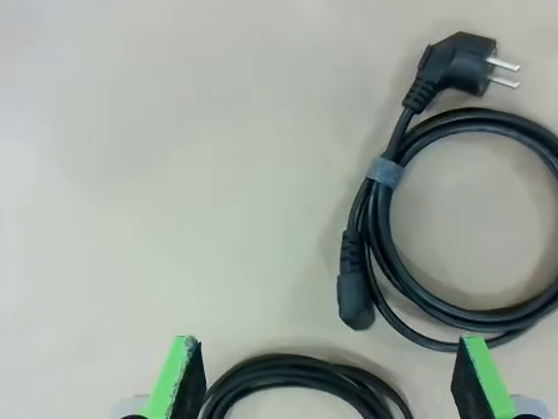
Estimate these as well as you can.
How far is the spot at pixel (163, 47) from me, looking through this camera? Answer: 11.3 inches
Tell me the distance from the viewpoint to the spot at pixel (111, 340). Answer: 12.1 inches
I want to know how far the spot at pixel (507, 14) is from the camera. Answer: 9.6 inches
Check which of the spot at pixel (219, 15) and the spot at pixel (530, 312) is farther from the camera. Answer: the spot at pixel (219, 15)
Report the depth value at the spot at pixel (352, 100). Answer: 10.5 inches
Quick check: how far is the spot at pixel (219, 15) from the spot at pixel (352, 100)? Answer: 4.1 inches
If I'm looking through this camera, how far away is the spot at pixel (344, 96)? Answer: 10.5 inches
